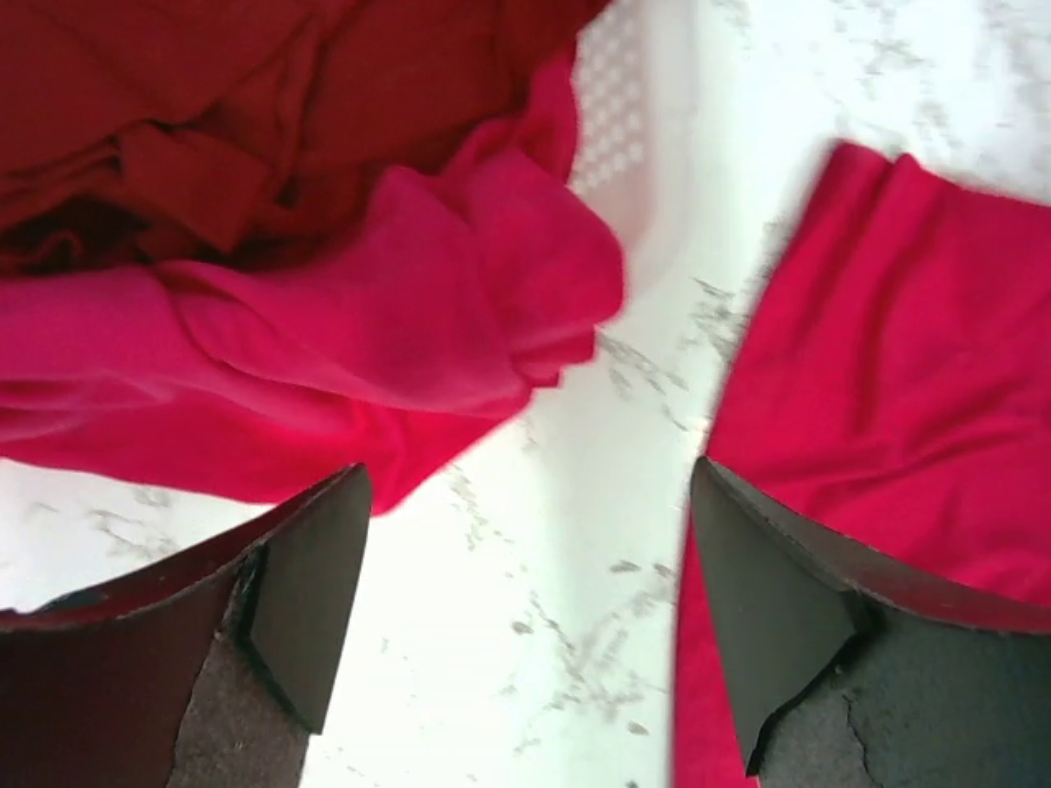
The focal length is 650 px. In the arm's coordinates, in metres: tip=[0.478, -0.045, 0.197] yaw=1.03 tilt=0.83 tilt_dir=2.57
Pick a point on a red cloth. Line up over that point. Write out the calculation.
Red cloth: pixel (181, 373)
Going straight down, the gripper lands at: (517, 418)
Gap right in the picture ≈ -0.109 m
Gap up in the picture ≈ 0.024 m
Picture right, in the arm's axes = (cos(yaw), sin(yaw)) = (cos(1.03), sin(1.03)) = (0.515, 0.857)
Picture up, in the arm's axes = (-sin(yaw), cos(yaw)) = (-0.857, 0.515)
Move = gap right × picture right + gap up × picture up = -0.109 × (0.515, 0.857) + 0.024 × (-0.857, 0.515) = (-0.077, -0.081) m
Target = tip + move = (0.478, -0.045) + (-0.077, -0.081) = (0.401, -0.126) m
Distance to move = √((-0.077)² + (-0.081)²) = 0.112 m
Lined up to begin with (within 0.02 m)? 0.112 ≥ 0.02, so no
